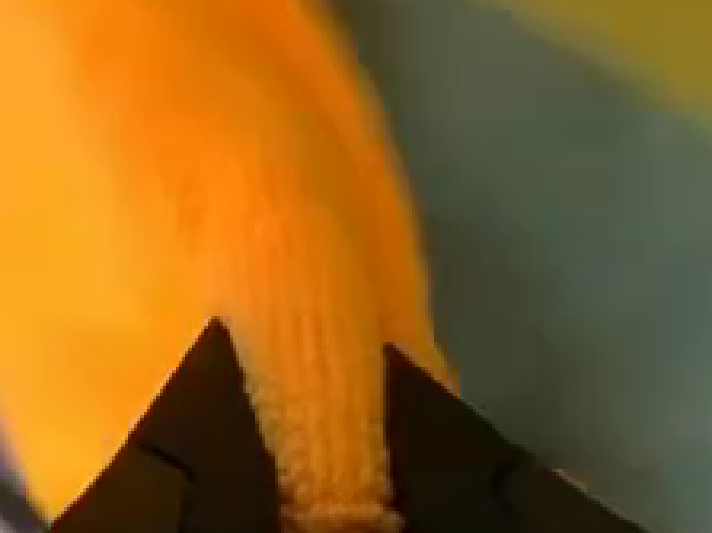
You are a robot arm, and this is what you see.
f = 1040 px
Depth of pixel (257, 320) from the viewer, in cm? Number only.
9.3

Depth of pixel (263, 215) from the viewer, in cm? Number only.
10.1

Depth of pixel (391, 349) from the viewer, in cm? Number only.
9.4

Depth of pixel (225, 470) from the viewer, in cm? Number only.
7.0

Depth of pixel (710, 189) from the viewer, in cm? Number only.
18.9

